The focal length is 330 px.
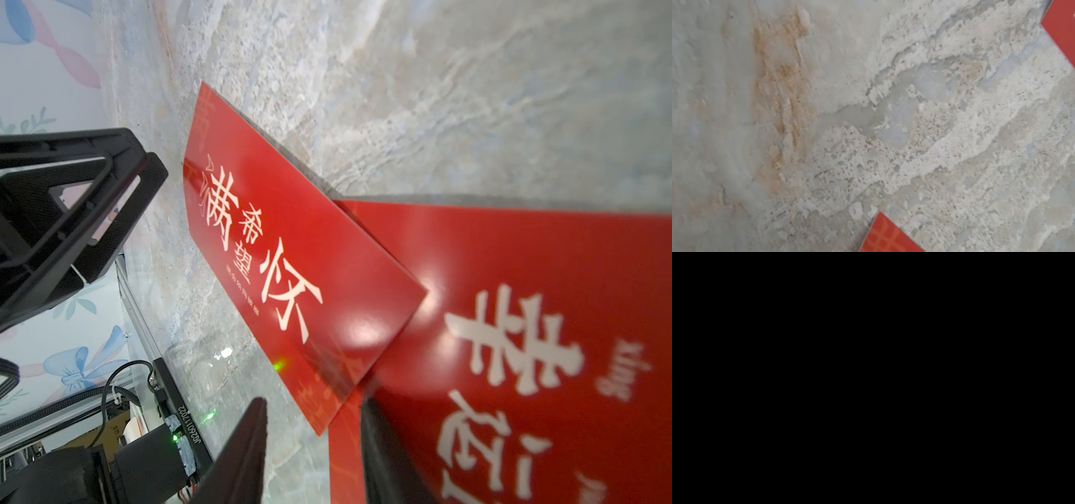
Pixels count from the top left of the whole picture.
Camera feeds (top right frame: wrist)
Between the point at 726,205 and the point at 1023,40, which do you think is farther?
the point at 1023,40

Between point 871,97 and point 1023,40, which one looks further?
point 1023,40

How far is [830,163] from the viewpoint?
11.6 centimetres

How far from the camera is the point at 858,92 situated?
122 millimetres

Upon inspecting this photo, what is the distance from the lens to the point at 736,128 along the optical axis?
3.93 inches

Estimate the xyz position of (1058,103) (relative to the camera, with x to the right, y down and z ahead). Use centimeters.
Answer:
(9.8, -1.0, 18.4)

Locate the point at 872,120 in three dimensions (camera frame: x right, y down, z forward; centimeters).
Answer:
(-0.1, -0.2, 12.5)

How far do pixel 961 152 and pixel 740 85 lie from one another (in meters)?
0.096

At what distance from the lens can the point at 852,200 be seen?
0.392 ft

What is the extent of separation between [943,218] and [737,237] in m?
0.084

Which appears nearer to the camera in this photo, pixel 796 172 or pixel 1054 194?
pixel 796 172

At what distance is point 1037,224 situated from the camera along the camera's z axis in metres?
0.172

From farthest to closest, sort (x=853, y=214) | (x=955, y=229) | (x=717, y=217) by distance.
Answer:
1. (x=955, y=229)
2. (x=853, y=214)
3. (x=717, y=217)

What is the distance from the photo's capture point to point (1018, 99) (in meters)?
0.167

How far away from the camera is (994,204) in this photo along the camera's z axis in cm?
15.7

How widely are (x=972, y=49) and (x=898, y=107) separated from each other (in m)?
0.047

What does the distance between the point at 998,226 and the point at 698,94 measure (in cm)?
13.8

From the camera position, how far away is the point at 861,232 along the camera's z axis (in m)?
0.121

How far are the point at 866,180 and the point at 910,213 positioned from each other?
2.5 centimetres

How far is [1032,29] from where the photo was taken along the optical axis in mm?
173

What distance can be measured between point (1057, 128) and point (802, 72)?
0.465 ft

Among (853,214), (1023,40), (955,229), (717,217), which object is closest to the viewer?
(717,217)

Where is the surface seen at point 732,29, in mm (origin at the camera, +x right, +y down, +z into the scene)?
(-44, -27, 100)
